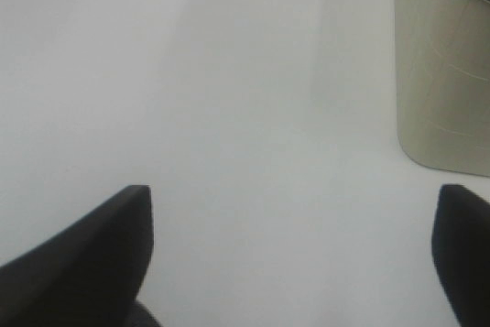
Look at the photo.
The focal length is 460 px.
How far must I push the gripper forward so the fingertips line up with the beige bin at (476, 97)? 19.8 cm
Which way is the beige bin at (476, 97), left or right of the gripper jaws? right
